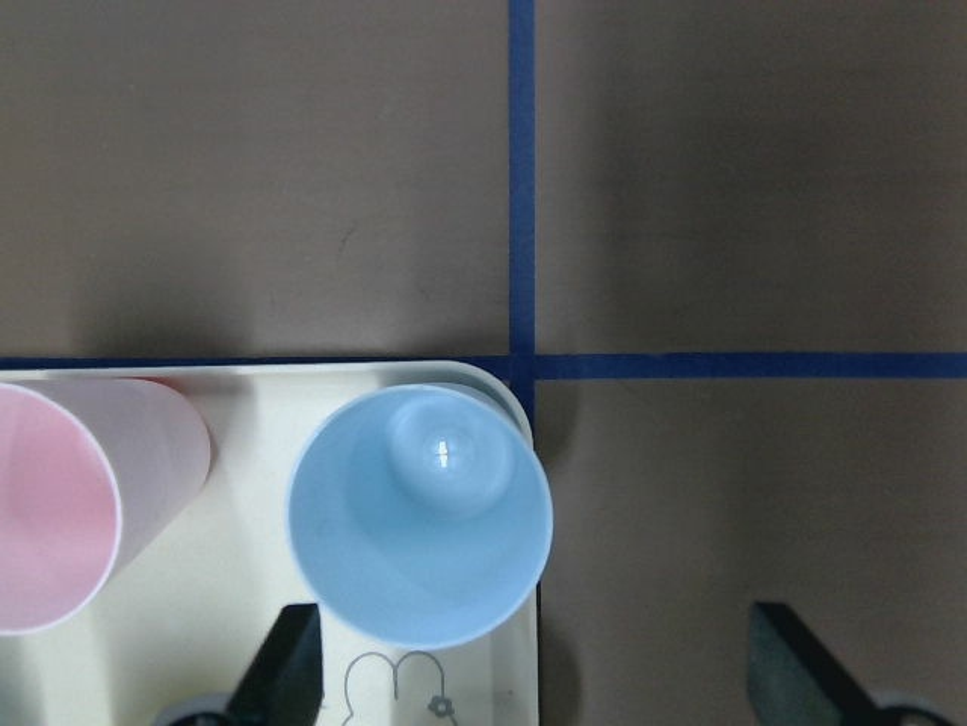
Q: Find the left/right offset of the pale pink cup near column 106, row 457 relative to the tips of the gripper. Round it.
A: Approximately 4 inches to the left.
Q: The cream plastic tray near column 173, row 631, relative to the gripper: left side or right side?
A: I'd say left.
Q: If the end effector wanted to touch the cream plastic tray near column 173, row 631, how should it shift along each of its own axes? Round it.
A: You'd move 5 inches to the left, 2 inches down and 3 inches forward.
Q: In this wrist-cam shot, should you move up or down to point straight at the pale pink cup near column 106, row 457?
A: Up in the wrist-cam view.
